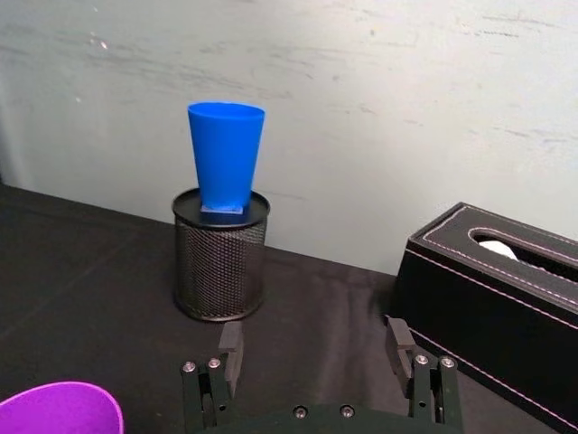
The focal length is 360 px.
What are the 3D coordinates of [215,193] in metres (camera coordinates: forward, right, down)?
(0.297, -0.061, -0.020)

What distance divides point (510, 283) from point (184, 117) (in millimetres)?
620

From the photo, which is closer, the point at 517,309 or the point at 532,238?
the point at 517,309

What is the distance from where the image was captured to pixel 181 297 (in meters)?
0.321

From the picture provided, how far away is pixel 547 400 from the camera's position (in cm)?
25.4

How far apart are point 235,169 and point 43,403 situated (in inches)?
7.45

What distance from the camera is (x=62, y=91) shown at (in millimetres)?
753

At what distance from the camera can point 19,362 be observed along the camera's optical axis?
0.259 metres

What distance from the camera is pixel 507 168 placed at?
55.9 centimetres

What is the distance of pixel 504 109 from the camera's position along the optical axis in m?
0.527

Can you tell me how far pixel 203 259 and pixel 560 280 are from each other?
0.881 ft

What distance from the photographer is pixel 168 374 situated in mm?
263

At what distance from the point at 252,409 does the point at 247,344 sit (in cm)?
5.9

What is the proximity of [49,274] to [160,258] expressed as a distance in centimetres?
10.6

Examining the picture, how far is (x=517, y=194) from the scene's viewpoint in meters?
0.572

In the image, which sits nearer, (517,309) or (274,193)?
(517,309)

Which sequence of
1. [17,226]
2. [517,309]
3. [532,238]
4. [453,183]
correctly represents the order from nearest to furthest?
1. [517,309]
2. [532,238]
3. [17,226]
4. [453,183]

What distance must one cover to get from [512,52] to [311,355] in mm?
498

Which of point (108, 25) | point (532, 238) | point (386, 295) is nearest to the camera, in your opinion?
point (532, 238)

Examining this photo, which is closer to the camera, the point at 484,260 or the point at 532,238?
the point at 484,260

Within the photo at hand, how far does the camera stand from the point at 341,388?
268 millimetres

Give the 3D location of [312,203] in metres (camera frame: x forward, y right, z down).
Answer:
(0.689, 0.047, -0.026)

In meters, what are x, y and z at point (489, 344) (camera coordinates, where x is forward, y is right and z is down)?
(0.270, 0.154, 0.098)
